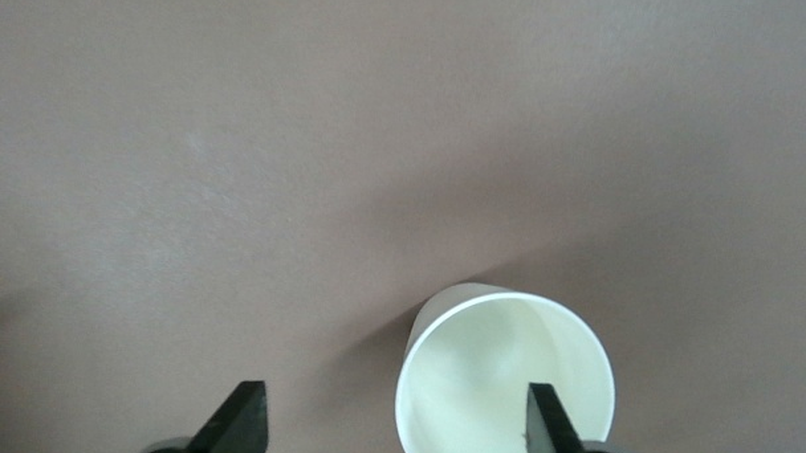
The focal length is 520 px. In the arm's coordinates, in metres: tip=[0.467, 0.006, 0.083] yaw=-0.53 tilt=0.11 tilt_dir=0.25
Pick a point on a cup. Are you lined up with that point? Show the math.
Cup: at (491, 428)
Spot straight below the gripper: (395, 408)
Offset right in the image ≈ 0.042 m
Offset up in the image ≈ -0.030 m
Image right, in the arm's axes = (cos(yaw), sin(yaw)) = (cos(-0.53), sin(-0.53)) = (0.863, -0.506)
Image up, in the arm's axes = (-sin(yaw), cos(yaw)) = (0.506, 0.863)
Move = offset right · image right + offset up · image up = 0.042 · (0.863, -0.506) + (-0.030) · (0.506, 0.863) = (0.021, -0.047) m
Goal = tip + move = (0.467, 0.006) + (0.021, -0.047) = (0.488, -0.041) m
Length of the move = √(0.021² + (-0.047)²) = 0.051 m
Lined up (within 0.02 m)? 0.051 ≥ 0.02, so no
